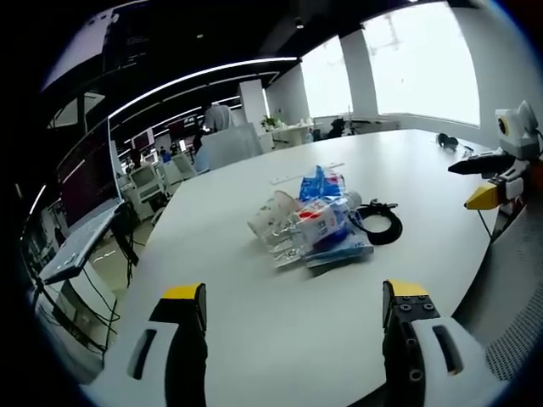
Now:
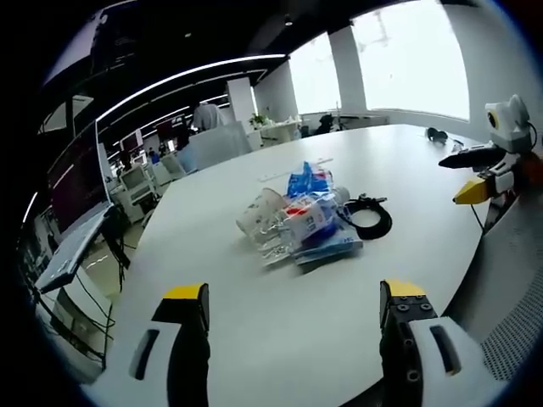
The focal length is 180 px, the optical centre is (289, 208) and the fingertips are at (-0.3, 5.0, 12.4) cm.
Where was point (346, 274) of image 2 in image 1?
[356, 278]
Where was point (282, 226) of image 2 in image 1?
[294, 229]
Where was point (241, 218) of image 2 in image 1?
[253, 220]
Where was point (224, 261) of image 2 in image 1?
[235, 262]
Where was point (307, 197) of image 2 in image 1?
[320, 200]
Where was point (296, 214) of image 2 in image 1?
[309, 217]
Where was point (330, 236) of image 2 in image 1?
[341, 240]
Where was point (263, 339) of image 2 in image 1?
[270, 340]
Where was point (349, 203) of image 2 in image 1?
[361, 208]
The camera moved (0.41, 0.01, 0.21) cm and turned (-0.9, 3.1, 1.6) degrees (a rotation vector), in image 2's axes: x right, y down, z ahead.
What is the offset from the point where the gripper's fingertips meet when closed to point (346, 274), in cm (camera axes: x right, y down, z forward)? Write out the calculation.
Match in image 1: (356, 278)
Lens distortion: small
Without the rotation = (356, 278) rotated by (0.9, -3.1, -1.6) degrees = (347, 272)
Disparity in y = 272 - 274 = -2 px, too small to triangulate
Estimated depth ≈ 22.4 cm
Right of the camera ≈ 7.8 cm
Down from the camera ≈ 8.9 cm
From the fingertips = (right, down, depth) - fingertips = (7.8, 8.9, 22.4) - (-0.3, 5.0, 12.4) = (8.1, 3.9, 10.0) cm
Between the fingers? no
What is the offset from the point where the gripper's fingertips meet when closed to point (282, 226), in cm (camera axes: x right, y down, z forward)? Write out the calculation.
Match in image 1: (294, 229)
Lens distortion: small
Without the rotation = (294, 229) rotated by (0.9, -3.1, -1.6) degrees = (285, 226)
Disparity in x = 285 - 282 = 3 px, too small to triangulate
Estimated depth ≈ 26.2 cm
Right of the camera = (x - centre x) * depth / focal length = (282 - 289) * 26.2 / 180 = -1.0 cm
Down from the camera = (y - centre y) * depth / focal length = (226 - 208) * 26.2 / 180 = 2.6 cm
From the fingertips = (right, down, depth) - fingertips = (-1.0, 2.6, 26.2) - (-0.3, 5.0, 12.4) = (-0.7, -2.4, 13.8) cm
Between the fingers? no
